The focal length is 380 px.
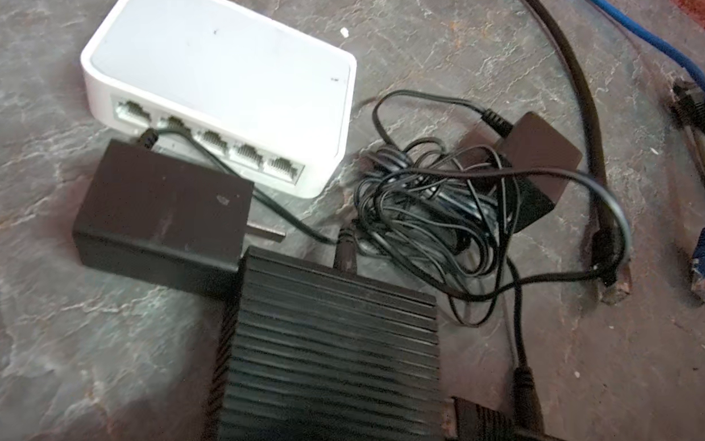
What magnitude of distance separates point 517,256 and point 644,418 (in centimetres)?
7.9

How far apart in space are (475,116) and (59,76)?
0.219m

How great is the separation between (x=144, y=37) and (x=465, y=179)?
0.142 meters

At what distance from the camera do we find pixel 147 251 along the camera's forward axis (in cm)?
10.1

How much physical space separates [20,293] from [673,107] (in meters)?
0.451

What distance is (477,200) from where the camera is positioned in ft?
0.614

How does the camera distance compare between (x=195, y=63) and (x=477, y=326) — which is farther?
(x=477, y=326)

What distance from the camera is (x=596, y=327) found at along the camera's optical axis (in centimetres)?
20.5

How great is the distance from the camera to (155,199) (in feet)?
0.355

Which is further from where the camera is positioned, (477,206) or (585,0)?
(585,0)

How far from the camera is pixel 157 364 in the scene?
0.109 m

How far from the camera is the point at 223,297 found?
4.88 inches

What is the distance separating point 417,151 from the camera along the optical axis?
0.703 ft

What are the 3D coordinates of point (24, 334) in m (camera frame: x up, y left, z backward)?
(-0.031, 0.097, -0.095)

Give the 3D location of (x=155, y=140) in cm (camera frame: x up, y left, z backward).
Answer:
(2.9, 7.6, -13.7)

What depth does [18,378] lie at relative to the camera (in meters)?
0.090

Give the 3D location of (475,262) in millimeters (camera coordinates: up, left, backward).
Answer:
(-19, -53, -191)

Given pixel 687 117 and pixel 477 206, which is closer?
pixel 477 206

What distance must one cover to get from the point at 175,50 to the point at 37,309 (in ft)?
0.338

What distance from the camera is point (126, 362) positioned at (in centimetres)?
10.5

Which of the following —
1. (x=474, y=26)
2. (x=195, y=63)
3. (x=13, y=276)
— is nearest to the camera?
(x=13, y=276)

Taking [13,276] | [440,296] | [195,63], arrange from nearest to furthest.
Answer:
[13,276], [195,63], [440,296]

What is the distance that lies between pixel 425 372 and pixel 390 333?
0.57 inches
